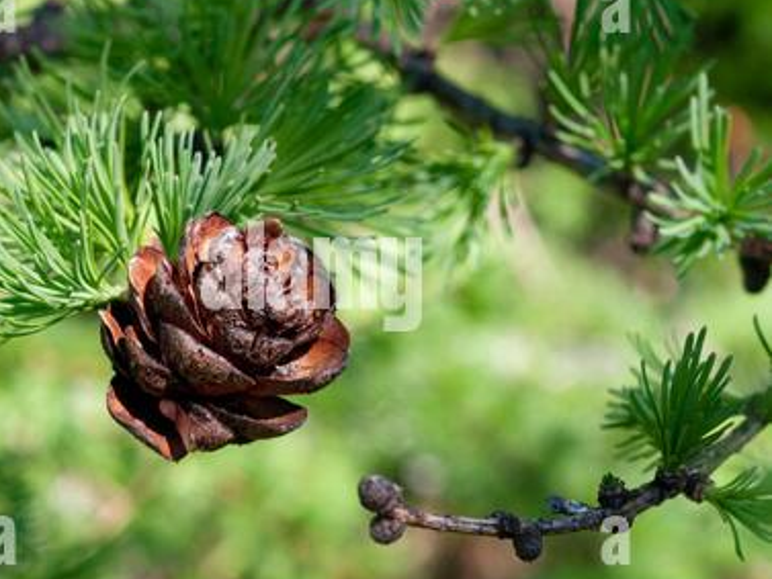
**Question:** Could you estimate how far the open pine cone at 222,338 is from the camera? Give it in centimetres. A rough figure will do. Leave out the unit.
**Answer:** 23

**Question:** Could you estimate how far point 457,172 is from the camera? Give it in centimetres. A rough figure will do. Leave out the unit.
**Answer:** 30

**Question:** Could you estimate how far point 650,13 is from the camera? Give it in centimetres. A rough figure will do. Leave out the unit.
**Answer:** 29

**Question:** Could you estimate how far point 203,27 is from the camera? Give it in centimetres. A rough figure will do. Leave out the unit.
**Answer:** 28

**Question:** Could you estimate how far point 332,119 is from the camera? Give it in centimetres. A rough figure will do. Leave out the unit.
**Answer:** 27

